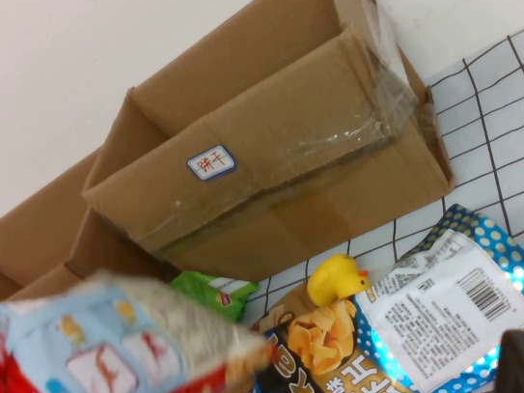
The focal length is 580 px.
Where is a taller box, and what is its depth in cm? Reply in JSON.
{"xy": [277, 142], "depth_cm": 46.4}
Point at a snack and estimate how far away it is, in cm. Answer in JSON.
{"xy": [427, 327], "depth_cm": 38.6}
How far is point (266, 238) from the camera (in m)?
0.554
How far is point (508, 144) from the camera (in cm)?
52.0
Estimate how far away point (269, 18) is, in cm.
57.5
